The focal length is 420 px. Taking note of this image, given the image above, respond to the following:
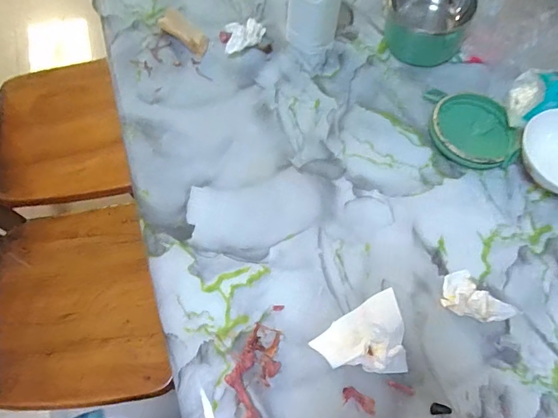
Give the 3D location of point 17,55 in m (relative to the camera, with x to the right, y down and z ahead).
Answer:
(-1.055, -0.620, 1.711)

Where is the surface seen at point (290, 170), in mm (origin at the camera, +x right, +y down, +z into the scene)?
(18, -61, 676)

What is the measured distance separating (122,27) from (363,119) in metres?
0.474

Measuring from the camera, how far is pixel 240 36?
2.512 feet

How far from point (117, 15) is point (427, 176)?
25.03 inches

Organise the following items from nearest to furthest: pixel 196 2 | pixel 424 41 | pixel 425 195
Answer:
1. pixel 425 195
2. pixel 424 41
3. pixel 196 2

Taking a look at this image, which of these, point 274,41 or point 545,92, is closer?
point 545,92

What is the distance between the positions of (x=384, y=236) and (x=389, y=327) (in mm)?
150

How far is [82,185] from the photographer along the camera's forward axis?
3.350 ft

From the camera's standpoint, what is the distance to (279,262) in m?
0.607

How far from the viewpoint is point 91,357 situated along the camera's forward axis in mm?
850

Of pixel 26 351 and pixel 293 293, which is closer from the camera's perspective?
pixel 293 293

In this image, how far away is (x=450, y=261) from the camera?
0.618 metres

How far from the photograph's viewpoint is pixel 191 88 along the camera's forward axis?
73.2cm

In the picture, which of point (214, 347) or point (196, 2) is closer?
point (214, 347)

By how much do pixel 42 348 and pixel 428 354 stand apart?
0.735 metres

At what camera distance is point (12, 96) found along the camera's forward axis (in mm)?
1122

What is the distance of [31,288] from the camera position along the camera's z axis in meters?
0.905

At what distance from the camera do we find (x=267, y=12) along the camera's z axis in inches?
32.08

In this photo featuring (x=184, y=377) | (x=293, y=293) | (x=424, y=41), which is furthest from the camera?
(x=424, y=41)

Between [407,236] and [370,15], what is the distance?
1.542 feet

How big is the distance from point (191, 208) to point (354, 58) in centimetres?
41.7

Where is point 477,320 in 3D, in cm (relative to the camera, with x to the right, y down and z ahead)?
(27.0, 15.2, 57.6)
